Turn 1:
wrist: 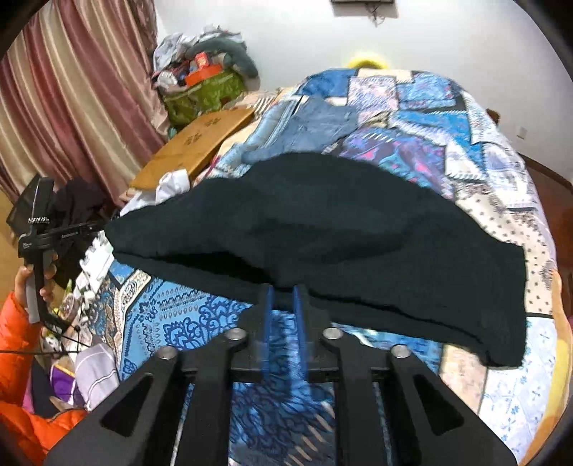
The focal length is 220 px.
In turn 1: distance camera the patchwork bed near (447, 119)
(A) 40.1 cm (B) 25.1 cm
A
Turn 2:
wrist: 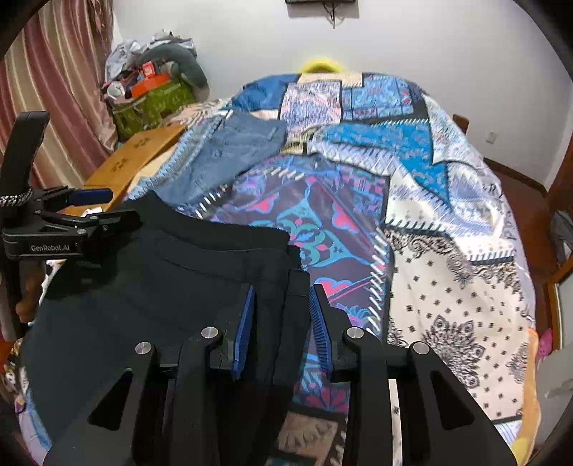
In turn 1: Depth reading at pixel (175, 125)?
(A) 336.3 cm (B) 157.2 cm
B
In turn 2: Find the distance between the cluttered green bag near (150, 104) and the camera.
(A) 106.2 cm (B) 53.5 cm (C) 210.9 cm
A
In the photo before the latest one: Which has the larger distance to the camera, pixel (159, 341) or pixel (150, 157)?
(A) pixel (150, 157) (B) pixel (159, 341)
A
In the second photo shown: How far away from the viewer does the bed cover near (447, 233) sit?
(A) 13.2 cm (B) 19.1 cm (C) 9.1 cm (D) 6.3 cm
B
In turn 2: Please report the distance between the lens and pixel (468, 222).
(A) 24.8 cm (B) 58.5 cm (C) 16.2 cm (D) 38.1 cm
A
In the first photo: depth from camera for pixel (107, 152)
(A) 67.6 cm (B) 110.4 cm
B
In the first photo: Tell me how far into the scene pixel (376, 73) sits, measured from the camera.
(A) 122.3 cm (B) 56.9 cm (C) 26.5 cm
B
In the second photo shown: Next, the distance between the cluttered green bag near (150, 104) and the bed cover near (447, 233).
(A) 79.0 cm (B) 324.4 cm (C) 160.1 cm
C
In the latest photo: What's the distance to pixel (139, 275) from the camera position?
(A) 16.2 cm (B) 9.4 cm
A
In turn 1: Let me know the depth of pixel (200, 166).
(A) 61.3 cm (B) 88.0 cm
A
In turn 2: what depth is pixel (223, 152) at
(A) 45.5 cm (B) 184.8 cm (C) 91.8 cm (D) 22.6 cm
A
